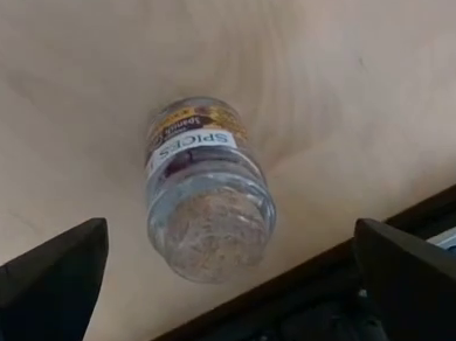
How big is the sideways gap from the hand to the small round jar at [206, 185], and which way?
The TCP must translate sideways to align with the small round jar at [206, 185], by 0.8cm to the left.

